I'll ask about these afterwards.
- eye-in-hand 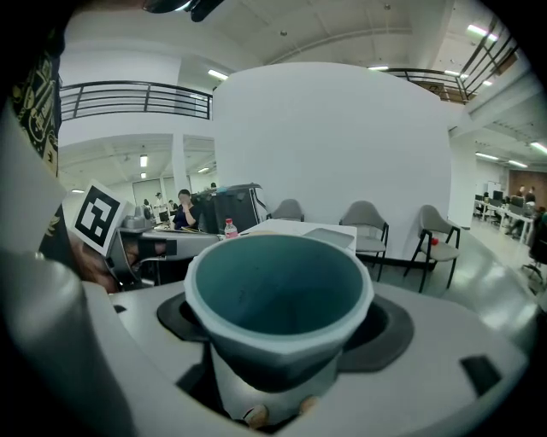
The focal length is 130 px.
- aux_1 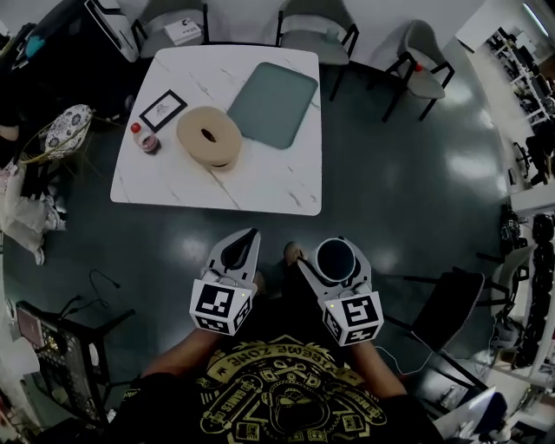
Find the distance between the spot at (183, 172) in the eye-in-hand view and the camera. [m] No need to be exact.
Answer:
2.3
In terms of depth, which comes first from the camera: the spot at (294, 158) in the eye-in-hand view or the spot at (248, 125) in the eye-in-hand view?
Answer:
spot at (294, 158) in the eye-in-hand view
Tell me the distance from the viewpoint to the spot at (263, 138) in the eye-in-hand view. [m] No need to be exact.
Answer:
1.8
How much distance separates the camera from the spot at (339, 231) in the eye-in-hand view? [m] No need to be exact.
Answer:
0.7
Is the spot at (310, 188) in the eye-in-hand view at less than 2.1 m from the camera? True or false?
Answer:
True.
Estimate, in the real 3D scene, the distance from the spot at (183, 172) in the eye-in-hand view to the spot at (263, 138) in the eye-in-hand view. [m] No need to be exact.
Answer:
1.8
